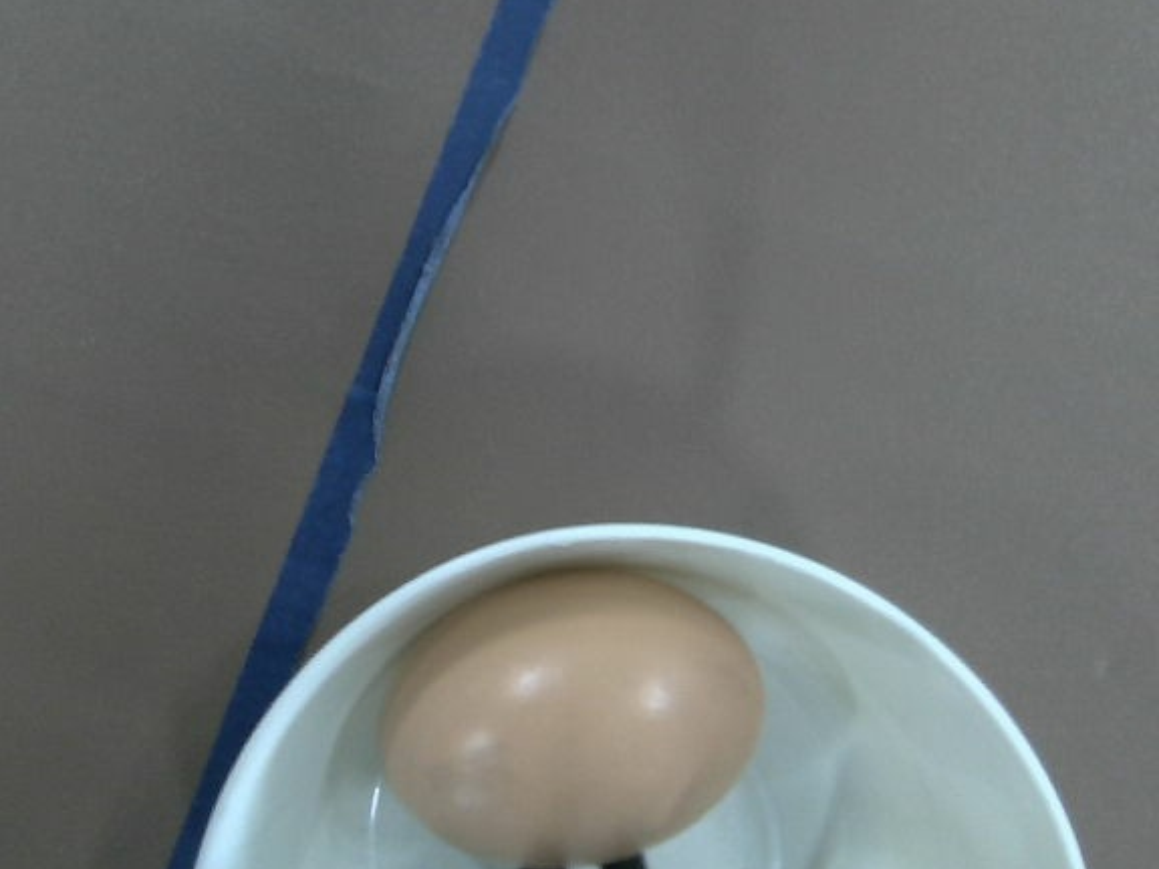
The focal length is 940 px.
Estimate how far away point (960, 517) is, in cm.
17.2
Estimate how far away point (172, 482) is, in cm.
17.7
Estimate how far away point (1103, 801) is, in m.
0.169
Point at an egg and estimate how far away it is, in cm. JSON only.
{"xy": [575, 714], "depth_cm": 11.2}
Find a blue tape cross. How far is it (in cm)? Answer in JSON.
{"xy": [309, 565], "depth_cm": 17.6}
